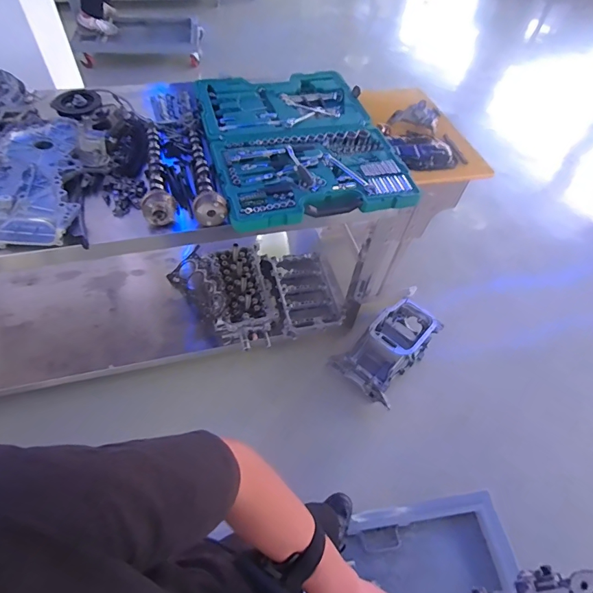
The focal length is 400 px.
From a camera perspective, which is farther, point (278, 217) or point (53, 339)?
point (53, 339)

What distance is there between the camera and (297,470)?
1571 millimetres

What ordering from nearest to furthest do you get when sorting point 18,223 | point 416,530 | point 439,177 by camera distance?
point 18,223 < point 416,530 < point 439,177

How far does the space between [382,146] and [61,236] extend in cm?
93.5

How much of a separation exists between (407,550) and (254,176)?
1.17 metres

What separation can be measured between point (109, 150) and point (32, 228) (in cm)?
30.3

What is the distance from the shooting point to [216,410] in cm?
155.1

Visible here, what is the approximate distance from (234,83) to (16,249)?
2.952ft

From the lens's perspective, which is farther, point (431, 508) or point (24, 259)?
point (24, 259)

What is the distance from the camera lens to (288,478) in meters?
1.56

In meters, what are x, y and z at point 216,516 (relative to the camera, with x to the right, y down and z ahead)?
(-0.068, 0.187, 0.340)

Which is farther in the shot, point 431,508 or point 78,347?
point 78,347

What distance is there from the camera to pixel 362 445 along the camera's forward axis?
1.64m

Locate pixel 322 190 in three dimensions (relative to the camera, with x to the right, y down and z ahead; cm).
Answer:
(7.3, -29.3, 111.0)

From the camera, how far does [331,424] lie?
1601 millimetres

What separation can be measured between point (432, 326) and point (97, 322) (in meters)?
1.36

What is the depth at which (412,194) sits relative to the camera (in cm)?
111.8

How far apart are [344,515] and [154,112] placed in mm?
1397

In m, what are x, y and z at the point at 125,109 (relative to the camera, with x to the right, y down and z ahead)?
(-0.567, -0.619, 1.323)

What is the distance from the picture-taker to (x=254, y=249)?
1.73 m

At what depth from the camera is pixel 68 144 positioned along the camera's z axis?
1218 millimetres

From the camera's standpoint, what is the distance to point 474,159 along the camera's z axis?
133.9 cm

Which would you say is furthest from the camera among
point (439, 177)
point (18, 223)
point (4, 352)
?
point (4, 352)
